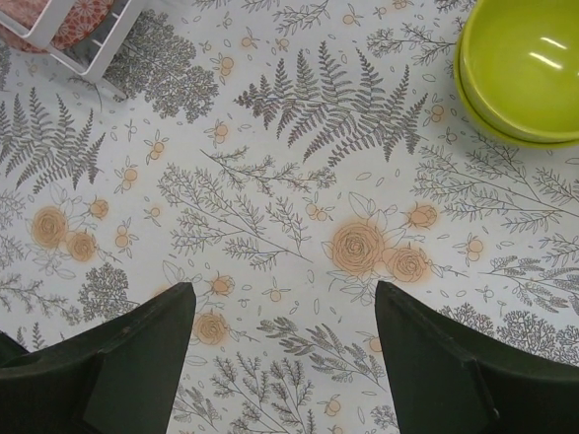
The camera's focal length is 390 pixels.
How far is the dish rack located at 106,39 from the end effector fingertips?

26.6 centimeters

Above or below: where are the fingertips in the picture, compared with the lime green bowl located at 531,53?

below

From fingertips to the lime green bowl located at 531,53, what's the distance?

24.5 centimeters

